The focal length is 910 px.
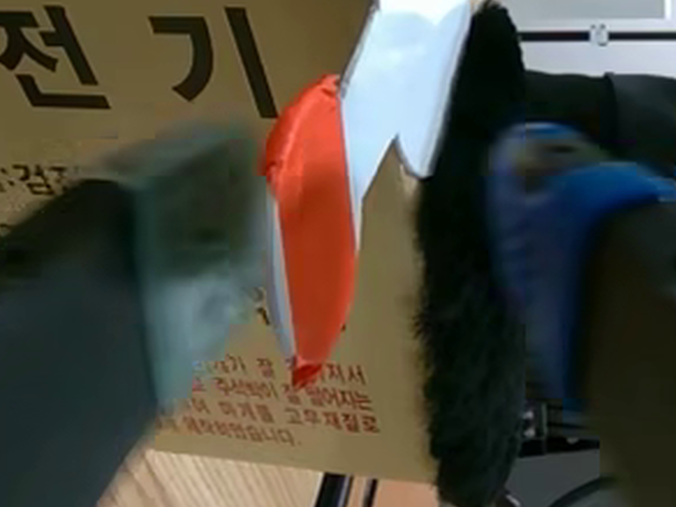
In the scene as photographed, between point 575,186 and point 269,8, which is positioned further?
point 269,8

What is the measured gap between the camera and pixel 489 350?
0.175 meters

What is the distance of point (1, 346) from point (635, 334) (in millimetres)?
52

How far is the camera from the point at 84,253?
81 millimetres

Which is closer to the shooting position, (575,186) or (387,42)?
(575,186)

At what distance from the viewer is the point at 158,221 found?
9.0 cm

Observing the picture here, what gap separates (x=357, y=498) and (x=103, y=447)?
1.390 ft

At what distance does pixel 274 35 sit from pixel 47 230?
52 mm

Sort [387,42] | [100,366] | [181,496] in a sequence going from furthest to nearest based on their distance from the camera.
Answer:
[181,496] → [387,42] → [100,366]

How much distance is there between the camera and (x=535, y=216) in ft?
0.315

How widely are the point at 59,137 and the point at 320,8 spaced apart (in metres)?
0.057

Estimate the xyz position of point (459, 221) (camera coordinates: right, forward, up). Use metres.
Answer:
(0.021, 0.156, 0.006)

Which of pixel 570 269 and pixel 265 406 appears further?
pixel 265 406

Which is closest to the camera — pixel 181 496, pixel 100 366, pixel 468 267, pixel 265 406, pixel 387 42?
pixel 100 366

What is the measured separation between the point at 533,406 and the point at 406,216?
0.715 meters

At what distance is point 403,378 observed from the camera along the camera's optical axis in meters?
0.180

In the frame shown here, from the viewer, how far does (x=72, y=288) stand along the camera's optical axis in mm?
79

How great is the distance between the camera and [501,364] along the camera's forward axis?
0.591 ft

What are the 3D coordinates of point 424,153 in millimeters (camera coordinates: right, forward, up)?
(14, 146, 16)

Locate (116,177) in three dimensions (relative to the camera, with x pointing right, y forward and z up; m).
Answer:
(-0.021, 0.091, 0.008)

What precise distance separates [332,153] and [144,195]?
0.023m

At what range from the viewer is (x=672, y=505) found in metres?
0.076

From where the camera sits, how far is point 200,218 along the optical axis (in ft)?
0.316
